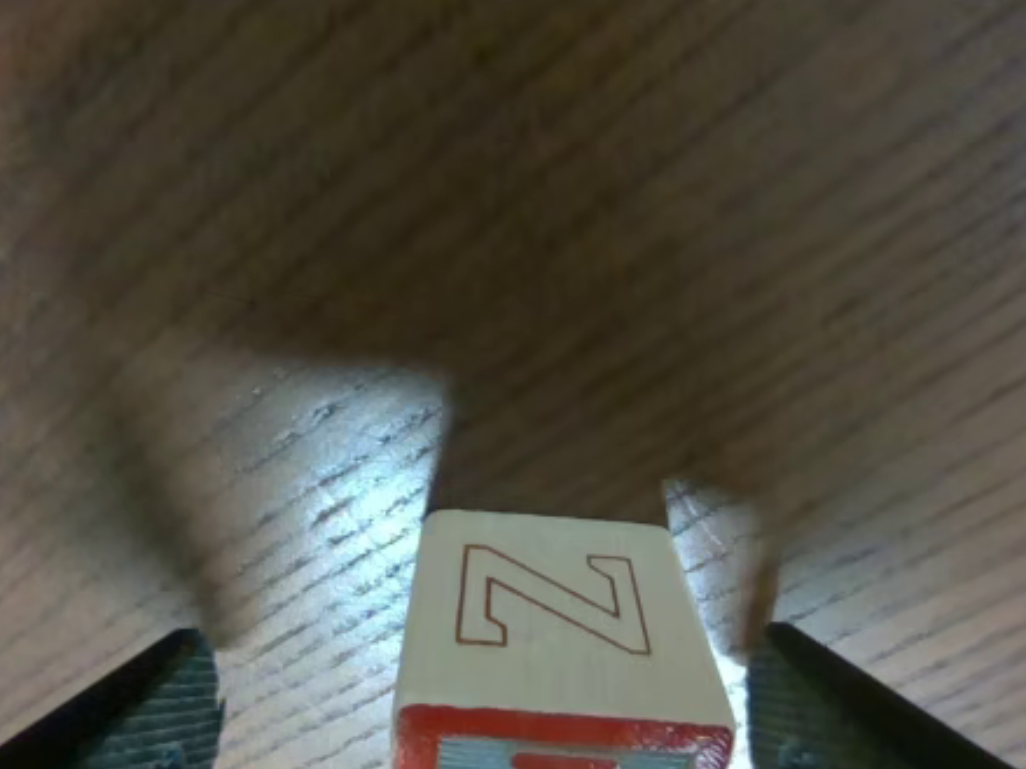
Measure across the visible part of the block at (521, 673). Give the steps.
Real size: about 2.9 cm
Edges: (400, 673), (716, 673)
Size in pixels = 716 - 400 = 316 px
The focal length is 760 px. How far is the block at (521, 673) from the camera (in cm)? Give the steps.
Distance from the camera = focal length * real size / size in pixels = 760 * 2.9 / 316 = 7.0 cm
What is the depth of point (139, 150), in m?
0.077
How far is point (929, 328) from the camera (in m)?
0.081
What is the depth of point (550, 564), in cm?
8.2
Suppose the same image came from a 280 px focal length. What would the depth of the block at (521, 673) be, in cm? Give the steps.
Distance from the camera = focal length * real size / size in pixels = 280 * 2.9 / 316 = 2.6 cm
